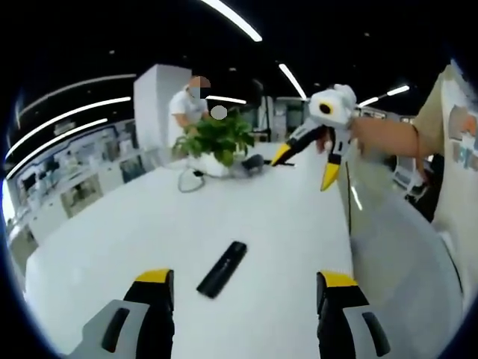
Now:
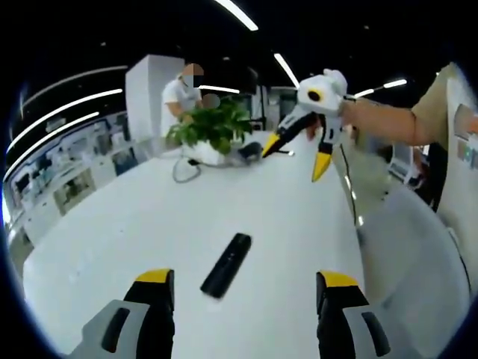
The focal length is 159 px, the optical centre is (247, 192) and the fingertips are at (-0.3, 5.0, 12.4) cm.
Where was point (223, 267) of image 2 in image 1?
[219, 270]
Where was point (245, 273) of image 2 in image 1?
[240, 276]
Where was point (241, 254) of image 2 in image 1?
[237, 260]
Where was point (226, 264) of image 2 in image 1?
[222, 268]
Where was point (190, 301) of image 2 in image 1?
[187, 301]
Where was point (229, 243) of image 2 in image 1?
[226, 250]
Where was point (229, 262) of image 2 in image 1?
[225, 267]
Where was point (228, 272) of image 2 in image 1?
[224, 275]
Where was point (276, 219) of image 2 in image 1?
[273, 229]
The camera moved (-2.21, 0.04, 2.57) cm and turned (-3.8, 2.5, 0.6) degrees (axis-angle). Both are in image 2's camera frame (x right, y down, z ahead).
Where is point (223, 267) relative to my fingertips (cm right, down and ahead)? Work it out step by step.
Match in image 1: (219, 270)
Lens distortion: small
Without the rotation = (219, 270) rotated by (3.8, -2.5, -0.6) degrees = (213, 258)
Parallax in x = 213 - 223 = -10 px
Pixels from centre = 213 - 247 = -34 px
Depth = (focal length * move right - pixels from centre * move ahead) / parallax = (159 * (-2.21) - (-34) * 2.57) / (-10) = (-351.39 - (-87.38)) / (-10) = -264.01 / (-10) = 26.4 cm
Right of the camera: about -4.3 cm
Down from the camera: about 13.6 cm
From the fingertips = (right, down, depth) - fingertips = (-4.3, 13.6, 26.4) - (-0.3, 5.0, 12.4) = (-4.0, 8.6, 14.0) cm
Between the fingers? no
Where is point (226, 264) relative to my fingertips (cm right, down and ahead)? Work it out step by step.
Match in image 1: (222, 268)
Lens distortion: small
Without the rotation = (222, 268) rotated by (3.8, -2.5, -0.6) degrees = (216, 256)
Parallax in x = 216 - 226 = -10 px
Pixels from centre = 216 - 247 = -31 px
Depth = (focal length * move right - pixels from centre * move ahead) / parallax = (159 * (-2.21) - (-31) * 2.57) / (-10) = (-351.39 - (-79.67)) / (-10) = -271.72 / (-10) = 27.2 cm
Right of the camera: about -3.8 cm
Down from the camera: about 13.3 cm
From the fingertips = (right, down, depth) - fingertips = (-3.8, 13.3, 27.2) - (-0.3, 5.0, 12.4) = (-3.5, 8.3, 14.8) cm
Between the fingers? no
